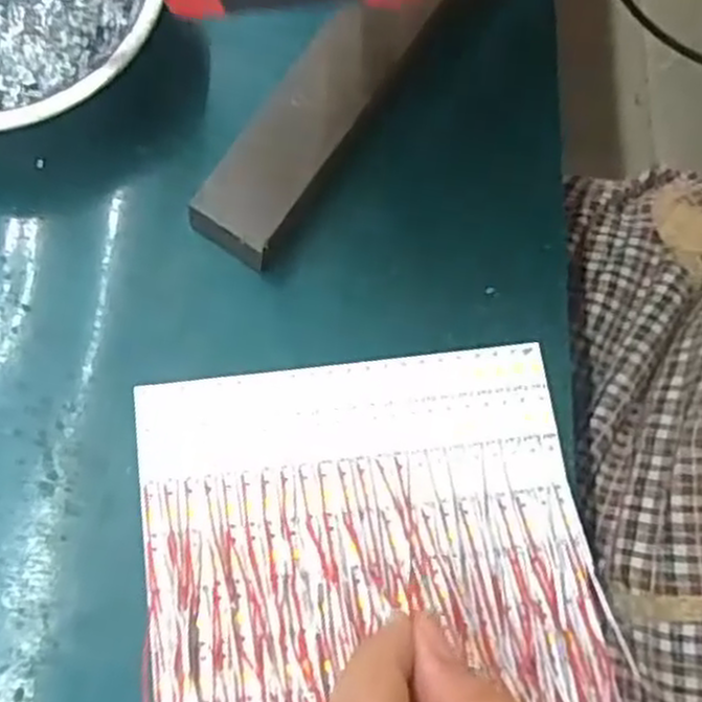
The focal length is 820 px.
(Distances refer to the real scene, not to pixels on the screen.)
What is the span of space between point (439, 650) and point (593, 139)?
3.028ft

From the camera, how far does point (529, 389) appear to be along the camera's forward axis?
294 millimetres

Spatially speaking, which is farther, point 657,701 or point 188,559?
point 657,701

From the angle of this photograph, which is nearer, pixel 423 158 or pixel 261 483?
pixel 261 483

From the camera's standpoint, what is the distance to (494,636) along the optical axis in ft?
0.885

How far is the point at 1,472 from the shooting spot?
0.898 ft

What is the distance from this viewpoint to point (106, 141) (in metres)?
0.303

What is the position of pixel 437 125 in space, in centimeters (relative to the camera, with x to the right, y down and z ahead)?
(3.3, -8.7, 31.6)

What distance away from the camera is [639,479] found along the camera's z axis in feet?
1.127

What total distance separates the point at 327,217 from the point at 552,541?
13.8cm

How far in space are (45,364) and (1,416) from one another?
0.023 meters

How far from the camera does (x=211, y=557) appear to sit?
10.71 inches

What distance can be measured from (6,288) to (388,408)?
0.143 meters

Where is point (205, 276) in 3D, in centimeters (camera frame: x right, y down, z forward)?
(-5.3, -2.7, 29.4)

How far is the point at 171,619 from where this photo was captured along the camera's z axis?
0.869ft

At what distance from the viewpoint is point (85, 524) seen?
10.75 inches

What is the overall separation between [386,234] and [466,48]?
0.078 metres

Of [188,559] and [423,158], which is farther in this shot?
[423,158]

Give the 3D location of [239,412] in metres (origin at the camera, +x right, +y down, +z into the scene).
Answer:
(-0.039, 0.021, 0.284)

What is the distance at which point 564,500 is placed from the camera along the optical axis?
0.935ft

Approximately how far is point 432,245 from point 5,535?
0.181m
